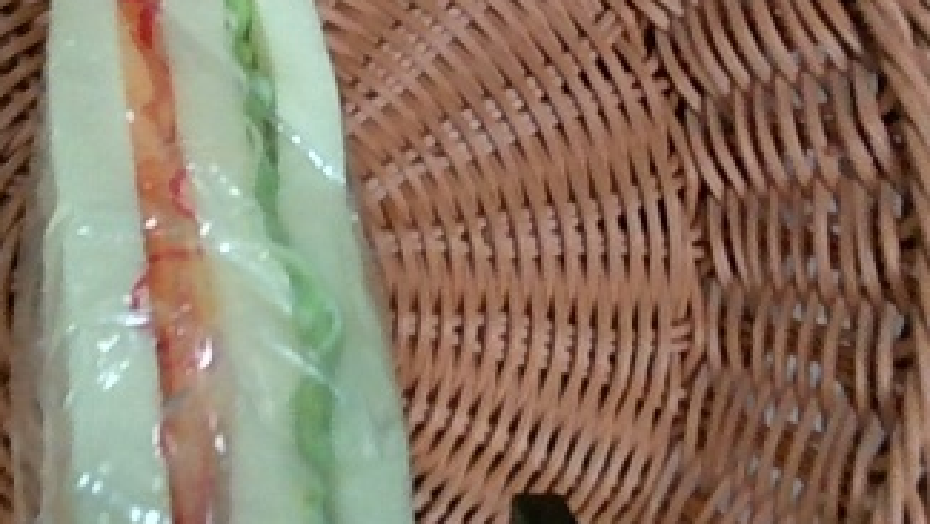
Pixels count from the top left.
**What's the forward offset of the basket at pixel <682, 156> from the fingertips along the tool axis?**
Roughly 79 millimeters ahead of the tips.

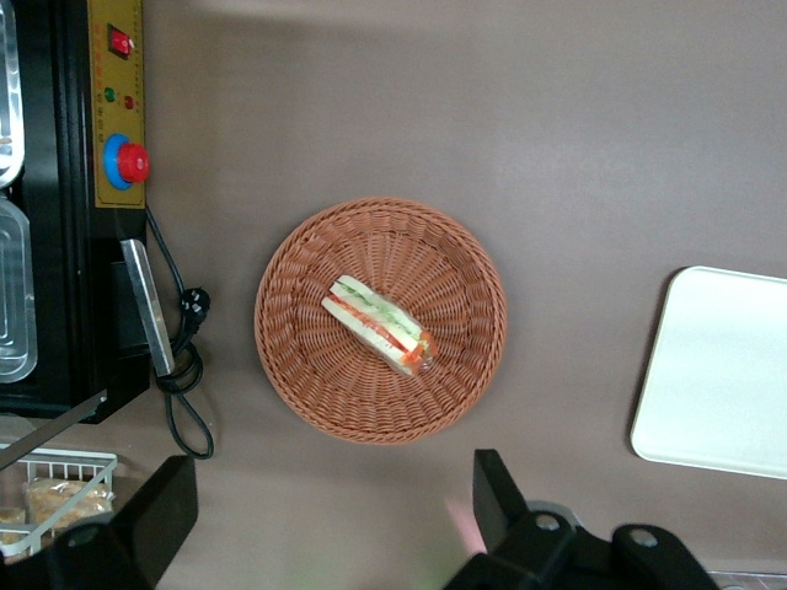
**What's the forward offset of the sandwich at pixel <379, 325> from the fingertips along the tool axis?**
Roughly 372 millimeters ahead of the tips.

